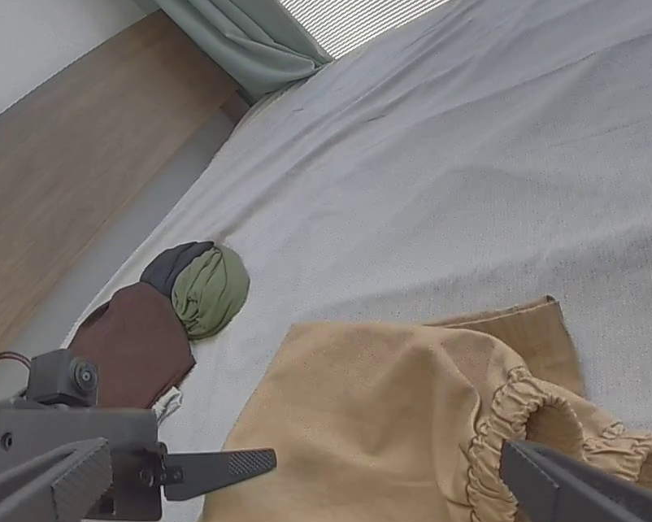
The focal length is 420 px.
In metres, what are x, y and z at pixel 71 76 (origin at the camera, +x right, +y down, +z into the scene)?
(-0.695, -0.499, 0.975)

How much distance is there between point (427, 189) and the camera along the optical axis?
41.3 cm

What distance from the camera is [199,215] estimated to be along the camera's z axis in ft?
2.737

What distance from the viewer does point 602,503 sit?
6.0 cm

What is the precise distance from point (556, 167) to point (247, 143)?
2.786 ft

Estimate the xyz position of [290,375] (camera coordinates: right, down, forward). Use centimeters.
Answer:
(-2.4, 8.1, 29.4)

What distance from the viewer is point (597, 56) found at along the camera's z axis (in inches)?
14.91

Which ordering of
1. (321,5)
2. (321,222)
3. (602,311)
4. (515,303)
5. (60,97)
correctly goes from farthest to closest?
(321,5) → (60,97) → (321,222) → (515,303) → (602,311)

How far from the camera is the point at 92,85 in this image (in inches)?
39.96

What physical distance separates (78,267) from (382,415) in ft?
3.084

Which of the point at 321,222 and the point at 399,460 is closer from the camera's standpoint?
the point at 399,460

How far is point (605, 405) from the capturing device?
18.5 centimetres

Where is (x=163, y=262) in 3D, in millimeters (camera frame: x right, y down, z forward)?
(-243, 4, 608)

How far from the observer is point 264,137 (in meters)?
0.980

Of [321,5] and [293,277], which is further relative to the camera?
[321,5]

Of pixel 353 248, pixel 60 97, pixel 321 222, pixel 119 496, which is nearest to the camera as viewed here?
pixel 119 496

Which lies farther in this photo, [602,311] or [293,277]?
[293,277]

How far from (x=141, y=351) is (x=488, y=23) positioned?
750 mm

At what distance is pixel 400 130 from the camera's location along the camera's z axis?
54.8cm

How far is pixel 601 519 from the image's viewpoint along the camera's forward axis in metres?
0.059

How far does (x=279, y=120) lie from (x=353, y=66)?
0.764 feet

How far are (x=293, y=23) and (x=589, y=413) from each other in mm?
1297

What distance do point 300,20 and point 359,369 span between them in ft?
4.088
